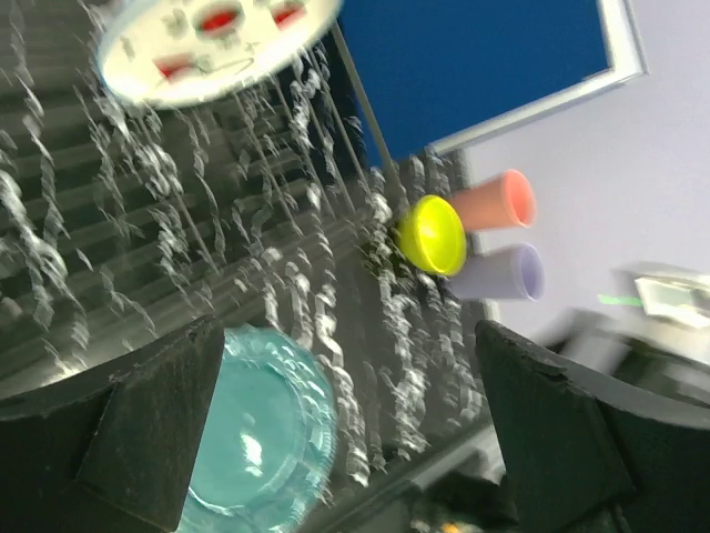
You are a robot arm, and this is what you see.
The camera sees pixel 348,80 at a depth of 61 cm.
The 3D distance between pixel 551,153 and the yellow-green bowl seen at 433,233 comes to 32 cm.
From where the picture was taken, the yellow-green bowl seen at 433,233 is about 65 cm away.
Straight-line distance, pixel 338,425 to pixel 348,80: 46 cm.
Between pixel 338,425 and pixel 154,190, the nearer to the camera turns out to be pixel 154,190.
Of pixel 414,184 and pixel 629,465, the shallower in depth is pixel 629,465.
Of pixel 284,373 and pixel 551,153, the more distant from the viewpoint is pixel 551,153.
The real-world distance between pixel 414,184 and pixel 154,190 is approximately 40 cm.
